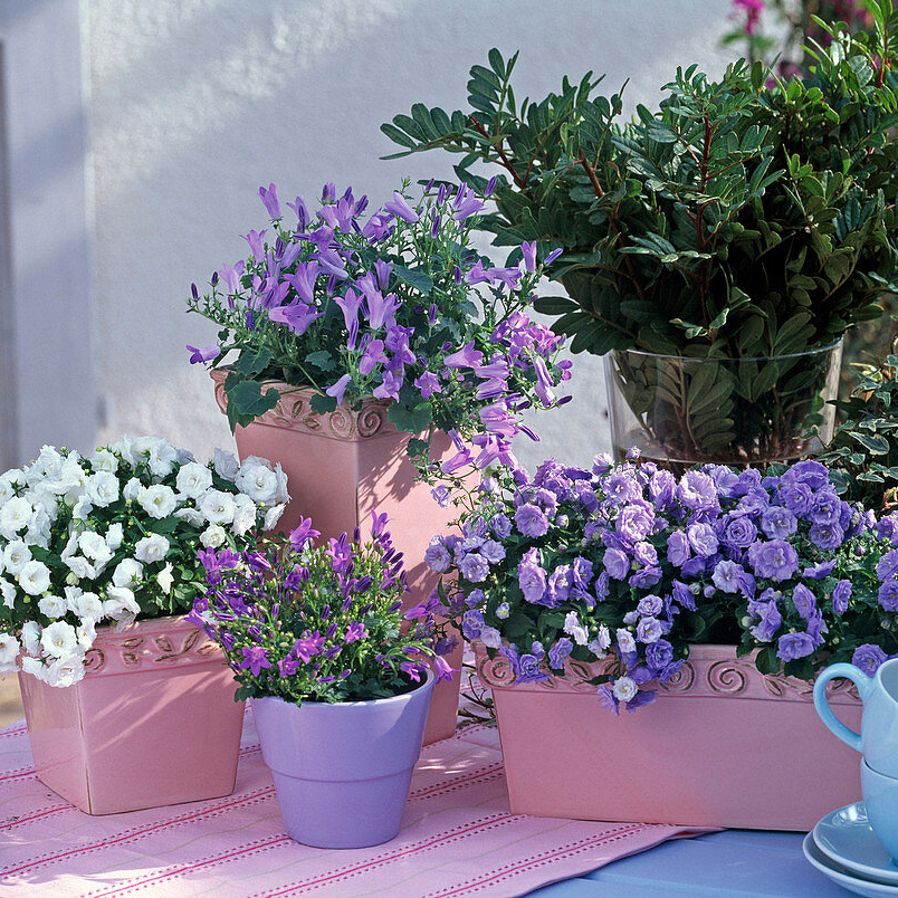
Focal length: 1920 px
1. Width across the lilac plastic pot, please. (Unit: centimetres)
roughly 9.9 centimetres
2. How far does the lilac plastic pot at (343,764) sit from the potted plant at (693,632), in centimetres?
roughly 22.1 centimetres
3. Determine the distance from the clear glass cylinder vase at (722,407) to the rectangular pink planter at (675,748). (Unit: centimetres)
roughly 25.0 centimetres
4. How far into the scene is the potted plant at (693,632), counting from the camera, in centimetres?
roughly 114.9 centimetres
